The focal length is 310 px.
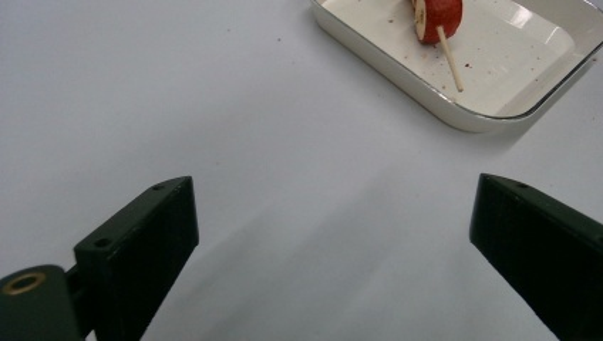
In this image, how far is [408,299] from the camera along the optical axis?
4.60 inches

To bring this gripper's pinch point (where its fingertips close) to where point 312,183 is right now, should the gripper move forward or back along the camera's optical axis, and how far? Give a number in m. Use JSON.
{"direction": "forward", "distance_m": 0.026}

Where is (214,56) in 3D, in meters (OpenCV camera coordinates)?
(-0.051, -0.066, 0.178)

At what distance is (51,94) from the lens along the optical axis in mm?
158

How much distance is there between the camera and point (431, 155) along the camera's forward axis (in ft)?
0.497

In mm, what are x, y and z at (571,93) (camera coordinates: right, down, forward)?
(159, -46, 181)

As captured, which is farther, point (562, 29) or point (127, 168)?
point (562, 29)

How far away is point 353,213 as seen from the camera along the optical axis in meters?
0.133

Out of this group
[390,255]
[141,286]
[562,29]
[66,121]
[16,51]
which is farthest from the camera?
[562,29]

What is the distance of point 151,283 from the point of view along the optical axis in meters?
0.069

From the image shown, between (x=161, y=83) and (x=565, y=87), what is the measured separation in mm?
234

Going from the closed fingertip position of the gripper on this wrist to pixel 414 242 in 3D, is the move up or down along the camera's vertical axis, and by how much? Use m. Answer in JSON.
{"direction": "down", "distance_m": 0.022}

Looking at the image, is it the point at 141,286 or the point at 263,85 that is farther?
the point at 263,85

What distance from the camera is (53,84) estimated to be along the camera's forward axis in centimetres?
16.1

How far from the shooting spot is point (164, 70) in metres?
0.170

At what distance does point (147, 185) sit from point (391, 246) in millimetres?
108

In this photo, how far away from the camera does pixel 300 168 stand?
0.143 meters

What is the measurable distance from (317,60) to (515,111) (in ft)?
0.370

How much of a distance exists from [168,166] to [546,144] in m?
0.190

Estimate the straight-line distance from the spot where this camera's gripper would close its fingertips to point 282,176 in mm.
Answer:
33

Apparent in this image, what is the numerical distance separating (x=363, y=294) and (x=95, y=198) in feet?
0.384

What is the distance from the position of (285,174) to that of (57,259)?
0.311 feet

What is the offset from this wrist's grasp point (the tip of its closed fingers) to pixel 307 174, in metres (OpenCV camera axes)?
(-0.007, -0.006, 0.028)

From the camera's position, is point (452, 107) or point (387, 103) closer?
point (452, 107)

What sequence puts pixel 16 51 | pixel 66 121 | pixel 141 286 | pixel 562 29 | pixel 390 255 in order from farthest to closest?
1. pixel 562 29
2. pixel 16 51
3. pixel 66 121
4. pixel 390 255
5. pixel 141 286

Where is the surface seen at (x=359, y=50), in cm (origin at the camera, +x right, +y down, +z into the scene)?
(3.3, -6.8, 17.5)

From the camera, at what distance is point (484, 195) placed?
8.7cm
